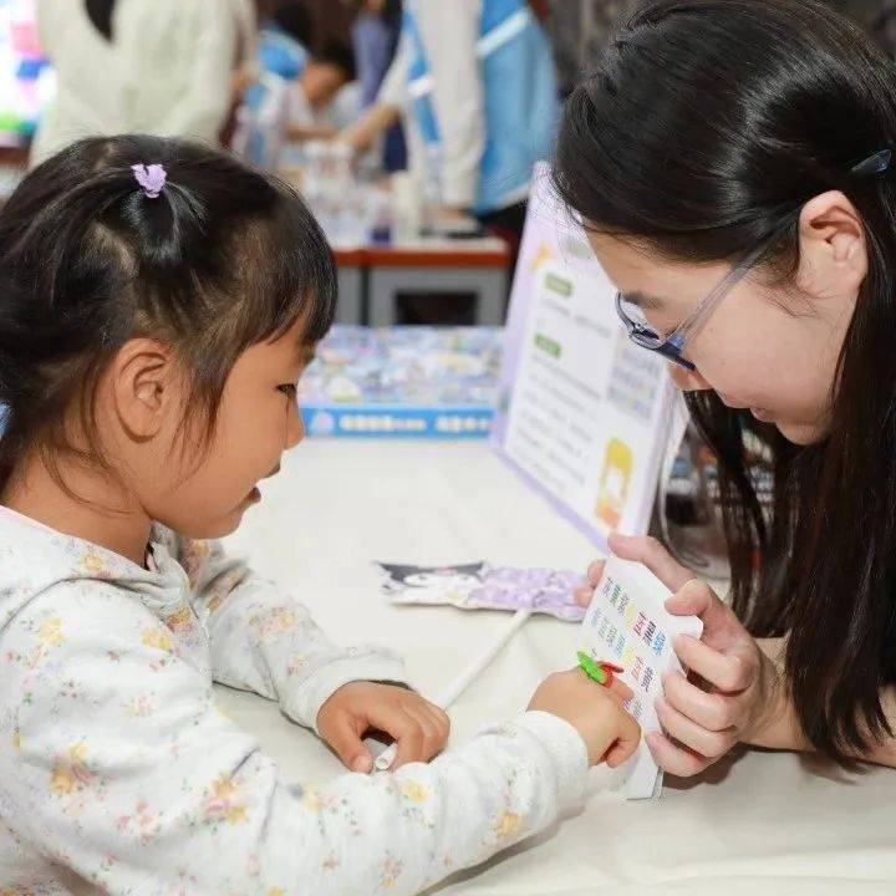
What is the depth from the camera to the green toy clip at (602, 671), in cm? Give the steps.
Edge pixels: (576, 653), (621, 673)
Real span across the view ≈ 3.5 cm
Span in the image = √((621 - 576)² + (673 - 653)²) = 49 px
Focal length ≈ 1270 px
Distance from the camera = focal length · real span / span in the image = 1270 · 3.5 / 49 = 90.7 cm
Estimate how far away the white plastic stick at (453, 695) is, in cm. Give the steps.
Edge pixels: (531, 610), (375, 771)
Real span across the view ≈ 18.6 cm
Span in the image = √((531 - 375)² + (771 - 610)²) = 224 px
Distance from the camera = focal length · real span / span in the image = 1270 · 18.6 / 224 = 105.5 cm
